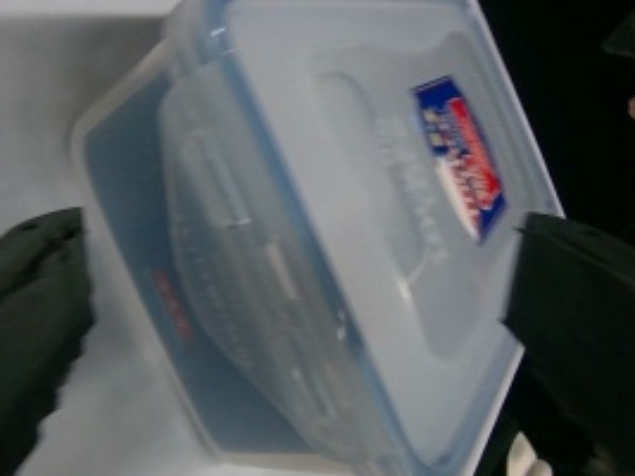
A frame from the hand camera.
1. At what distance from the camera does the point at [112, 91] appear?
11.9 cm.
2. Please compute the straight-line distance between the point at [219, 389] and the point at [493, 167].
12.4 cm.
3. Let me know the depth of the point at [219, 389].
13.3 cm.
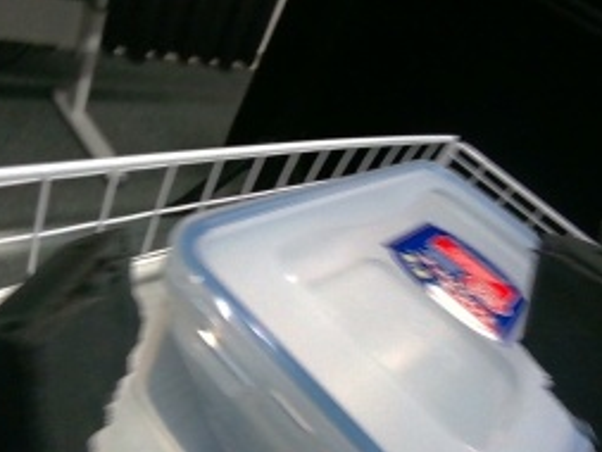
4. At what distance from the camera does the point at [105, 346] appear?
8.1 cm.
5. Please compute the straight-line distance between the point at [8, 384] and the point at [105, 369].
1.9 cm.
6. Let me know the depth of the point at [103, 317].
8.0 cm.
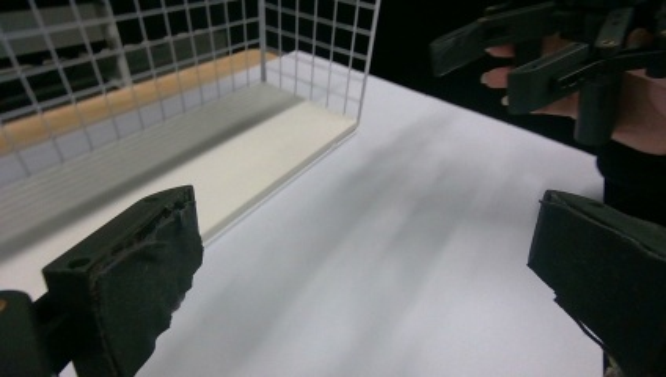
7. At what distance from the camera does the point at [591, 237] appear?
7.3 cm.
8. Please compute the straight-line distance between the point at [600, 335] and the point at [57, 200].
33.6 cm.
9. Let me know the depth of the point at [178, 266].
7.8 cm.
